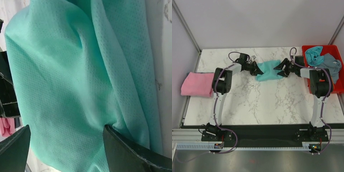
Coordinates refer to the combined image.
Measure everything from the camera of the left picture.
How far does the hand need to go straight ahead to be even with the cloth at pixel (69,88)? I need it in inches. Around 1.1 in to go.
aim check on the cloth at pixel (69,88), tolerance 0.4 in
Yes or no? No.
